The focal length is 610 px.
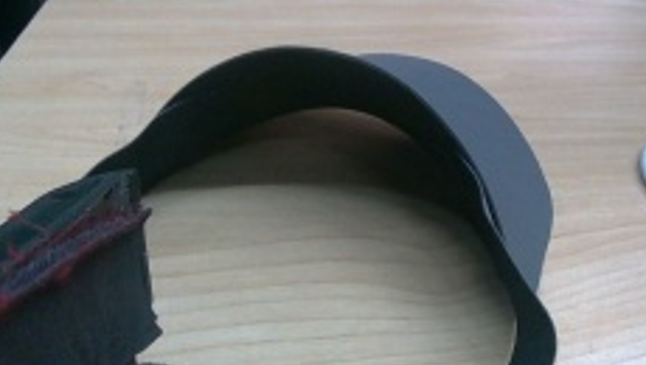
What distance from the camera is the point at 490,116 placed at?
0.933 ft

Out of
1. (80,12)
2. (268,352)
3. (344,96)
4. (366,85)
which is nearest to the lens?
(268,352)

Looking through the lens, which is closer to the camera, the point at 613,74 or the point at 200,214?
the point at 200,214

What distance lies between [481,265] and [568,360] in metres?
0.049

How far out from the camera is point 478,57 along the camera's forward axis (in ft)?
1.334

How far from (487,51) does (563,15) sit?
0.136 m

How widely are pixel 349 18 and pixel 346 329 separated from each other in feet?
1.049

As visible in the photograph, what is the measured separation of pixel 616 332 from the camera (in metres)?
0.195

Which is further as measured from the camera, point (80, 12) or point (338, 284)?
point (80, 12)

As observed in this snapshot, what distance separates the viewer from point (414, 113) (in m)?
0.201

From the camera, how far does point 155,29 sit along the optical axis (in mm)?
424

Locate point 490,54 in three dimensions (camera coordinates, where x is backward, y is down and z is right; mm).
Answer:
(-411, -88, 116)

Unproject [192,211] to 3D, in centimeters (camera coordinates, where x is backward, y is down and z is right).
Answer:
(-24.8, 1.2, -5.1)

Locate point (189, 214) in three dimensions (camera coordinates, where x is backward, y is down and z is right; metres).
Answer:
(-0.246, 0.013, -0.052)

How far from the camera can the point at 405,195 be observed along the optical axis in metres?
0.262

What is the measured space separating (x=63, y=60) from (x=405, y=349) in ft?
0.935

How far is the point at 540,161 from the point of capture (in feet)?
0.948

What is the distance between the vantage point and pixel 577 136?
0.313 meters

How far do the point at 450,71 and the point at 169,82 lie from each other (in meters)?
0.157

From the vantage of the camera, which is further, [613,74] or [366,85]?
[613,74]

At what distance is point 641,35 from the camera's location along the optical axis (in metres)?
0.470

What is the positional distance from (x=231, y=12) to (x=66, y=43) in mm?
121

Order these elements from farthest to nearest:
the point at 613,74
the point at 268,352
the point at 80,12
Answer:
the point at 80,12, the point at 613,74, the point at 268,352
